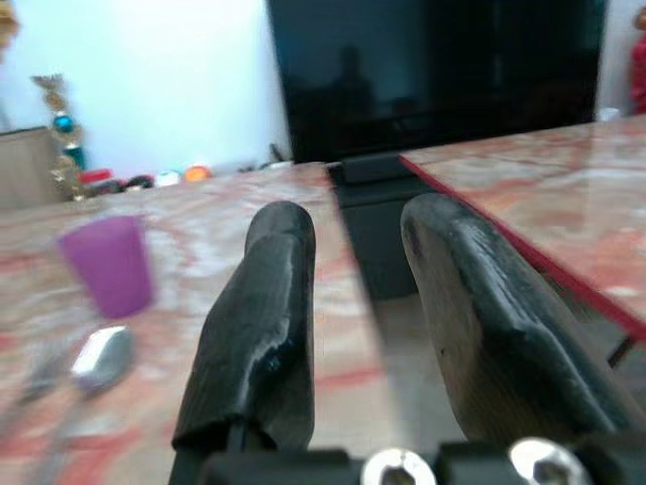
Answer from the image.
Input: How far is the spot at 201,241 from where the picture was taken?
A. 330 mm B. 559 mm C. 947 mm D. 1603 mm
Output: B.
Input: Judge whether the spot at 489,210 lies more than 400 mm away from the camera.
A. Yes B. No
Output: A.
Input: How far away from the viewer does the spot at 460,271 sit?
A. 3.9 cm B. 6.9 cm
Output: B.
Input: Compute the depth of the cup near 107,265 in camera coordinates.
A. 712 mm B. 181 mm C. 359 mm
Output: C.
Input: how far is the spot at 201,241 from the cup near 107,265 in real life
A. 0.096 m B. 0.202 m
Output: B.
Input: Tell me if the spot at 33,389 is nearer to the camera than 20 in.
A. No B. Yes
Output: B.
